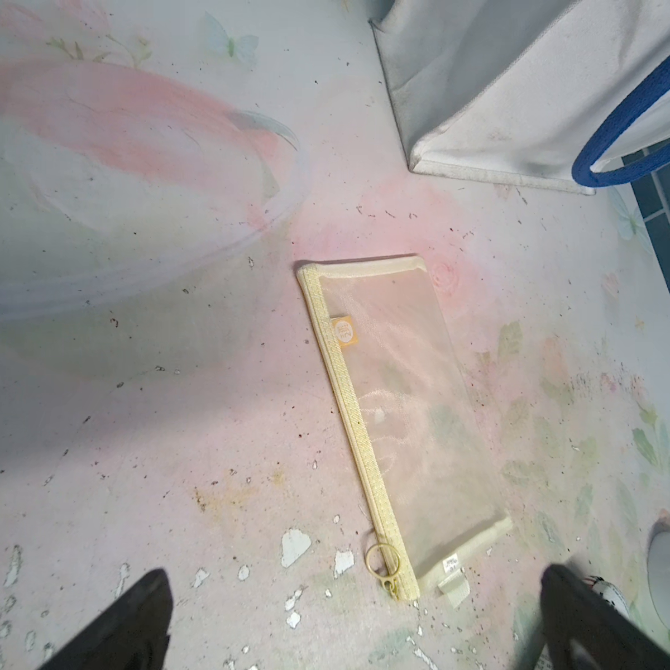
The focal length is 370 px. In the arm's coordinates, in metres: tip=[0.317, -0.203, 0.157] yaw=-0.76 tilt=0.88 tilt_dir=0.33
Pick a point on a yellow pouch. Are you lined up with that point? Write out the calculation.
Yellow pouch: at (425, 468)
Going straight down, the gripper lands at: (234, 518)
Gap right in the picture: about 0.139 m
Gap up in the picture: about 0.026 m
Picture right, in the arm's axes = (cos(yaw), sin(yaw)) = (cos(-0.76), sin(-0.76)) = (0.725, -0.689)
Picture up, in the arm's axes = (-sin(yaw), cos(yaw)) = (0.689, 0.725)
Move = gap right * picture right + gap up * picture up = 0.139 * (0.725, -0.689) + 0.026 * (0.689, 0.725) = (0.119, -0.077) m
Target = tip + move = (0.317, -0.203) + (0.119, -0.077) = (0.436, -0.280) m
Length of the move = sqrt(0.119^2 + (-0.077)^2) = 0.142 m
Lined up (within 0.02 m)? 0.142 >= 0.02, so no
